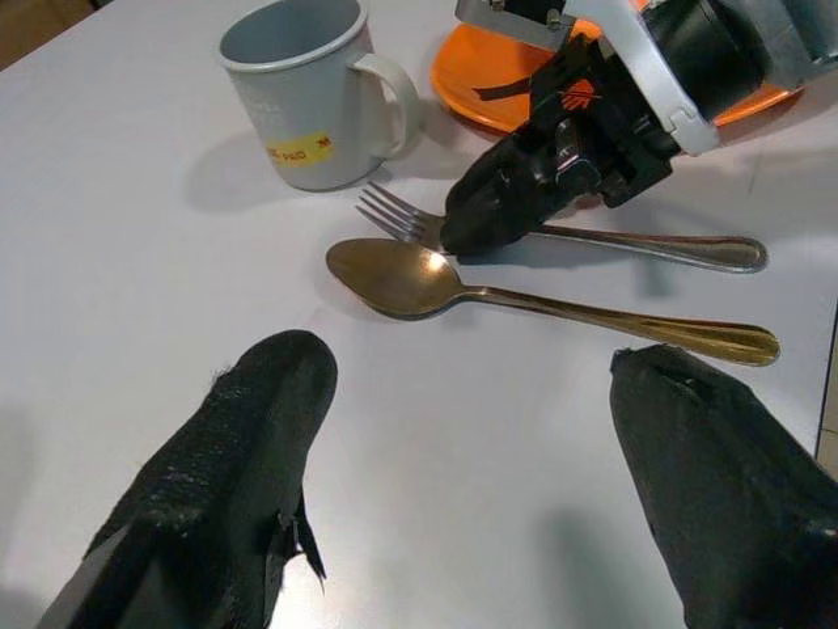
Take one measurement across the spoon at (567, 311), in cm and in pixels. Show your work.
True span ~ 19.6 cm
Edge pixels: (328, 266), (777, 351)
Span in pixels = sqrt((777 - 328)**2 + (351 - 266)**2) = 457 px
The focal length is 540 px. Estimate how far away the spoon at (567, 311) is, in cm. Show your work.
Distance from the camera = focal length * true span / span in pixels = 540 * 19.6 / 457 = 23.2 cm
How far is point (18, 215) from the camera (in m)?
0.363
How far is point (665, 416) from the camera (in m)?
0.081
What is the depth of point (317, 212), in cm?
30.2
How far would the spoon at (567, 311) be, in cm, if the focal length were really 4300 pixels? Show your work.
Distance from the camera = focal length * true span / span in pixels = 4300 * 19.6 / 457 = 184.4 cm
